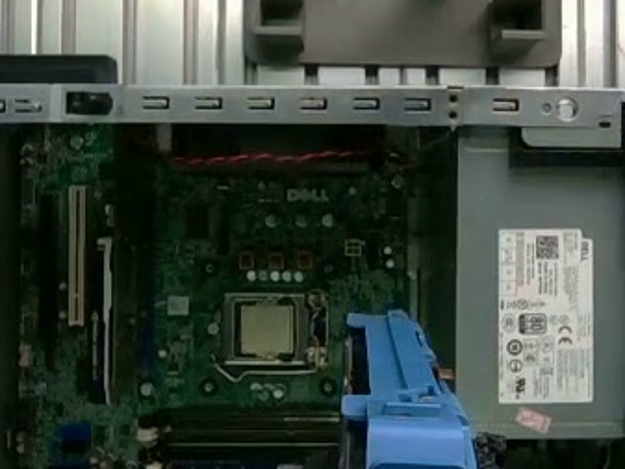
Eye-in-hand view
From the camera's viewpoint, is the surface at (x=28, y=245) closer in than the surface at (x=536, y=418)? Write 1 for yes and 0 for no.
0
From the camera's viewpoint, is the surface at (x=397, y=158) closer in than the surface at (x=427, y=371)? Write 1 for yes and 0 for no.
0
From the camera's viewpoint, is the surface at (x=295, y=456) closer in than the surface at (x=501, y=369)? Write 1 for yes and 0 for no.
0
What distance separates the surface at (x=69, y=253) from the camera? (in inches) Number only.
18.3
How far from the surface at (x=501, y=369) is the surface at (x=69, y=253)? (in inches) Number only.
10.9
